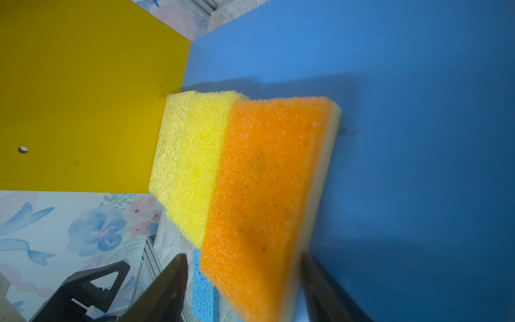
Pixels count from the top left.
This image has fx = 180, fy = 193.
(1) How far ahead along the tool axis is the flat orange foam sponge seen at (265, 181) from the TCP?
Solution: 2 cm
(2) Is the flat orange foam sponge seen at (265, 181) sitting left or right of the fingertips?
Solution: right
